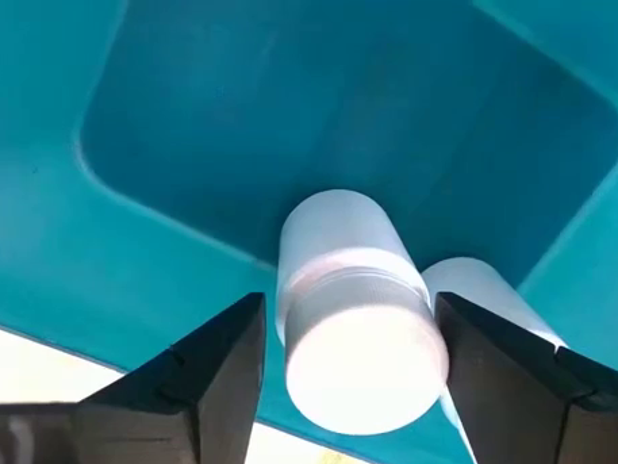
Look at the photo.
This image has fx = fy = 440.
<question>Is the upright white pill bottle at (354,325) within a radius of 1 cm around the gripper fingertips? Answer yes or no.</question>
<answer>No.</answer>
